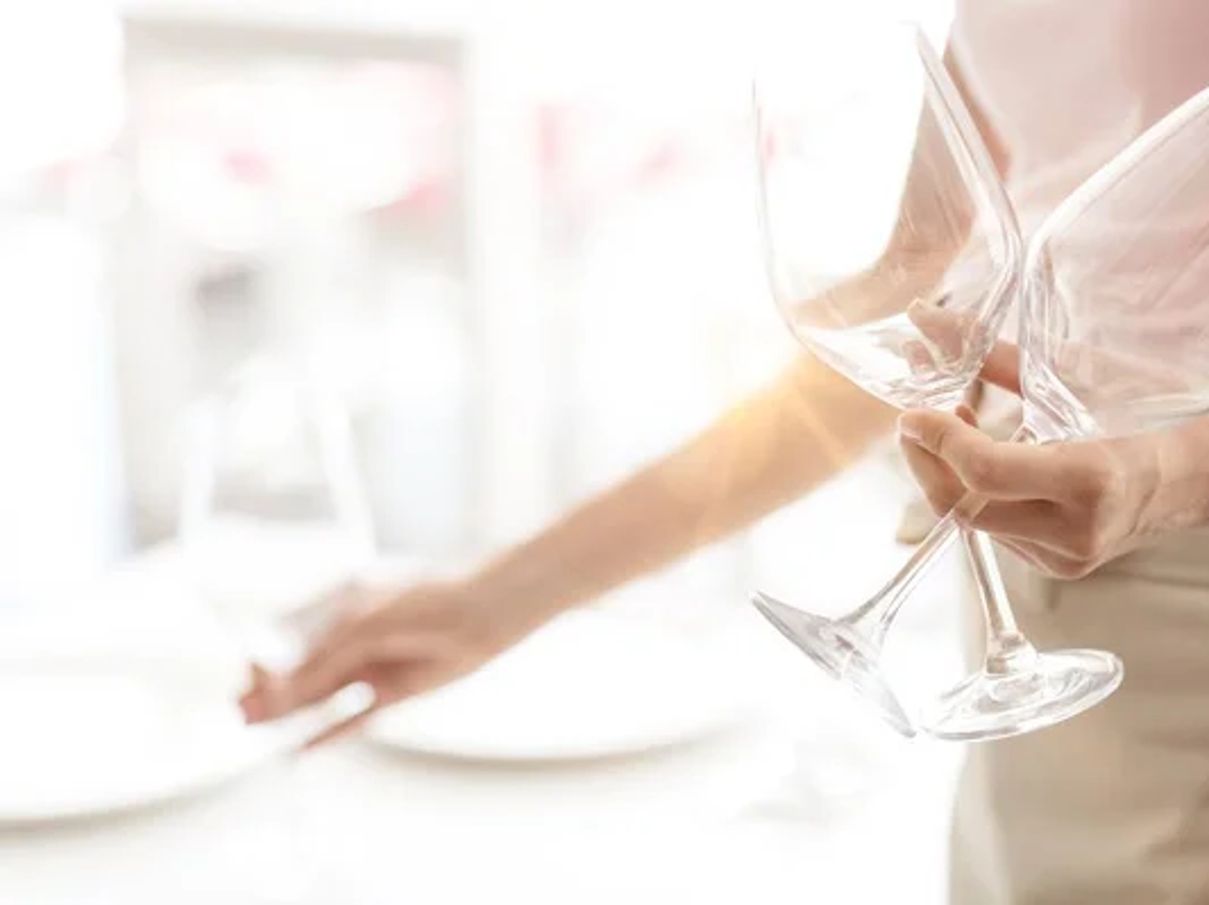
Q1. Under 2 m from the camera, the clear glassware located at x=1110, y=361? Reply YES or NO.
A1. YES.

Q2. how far the wine glass located at x=876, y=246 from the clear glassware located at x=1110, y=361
Round it.
A2. 0.09 m.

Q3. How much farther from the viewer is the surface at x=611, y=538 than the wine glass located at x=876, y=246? Round it.
A3. 0.19 m.

Q4. the surface at x=1201, y=157 further from lens than the surface at x=1180, y=30
Reply YES or NO.
A4. NO.

